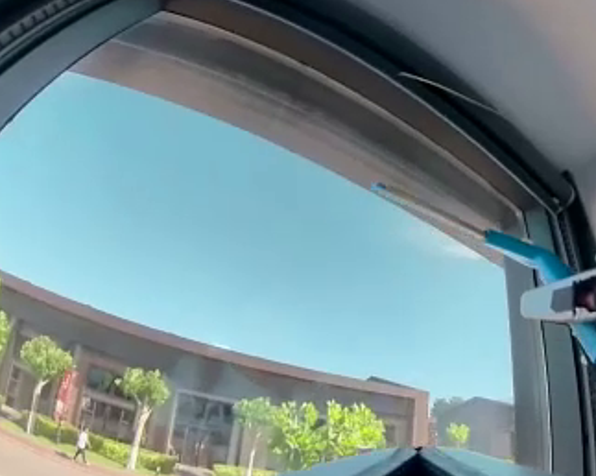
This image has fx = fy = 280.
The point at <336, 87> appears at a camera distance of 0.471 m.
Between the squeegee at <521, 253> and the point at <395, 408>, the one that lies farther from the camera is the point at <395, 408>.
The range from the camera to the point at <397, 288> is 0.427 m.
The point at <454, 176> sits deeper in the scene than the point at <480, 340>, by 0.105 m.
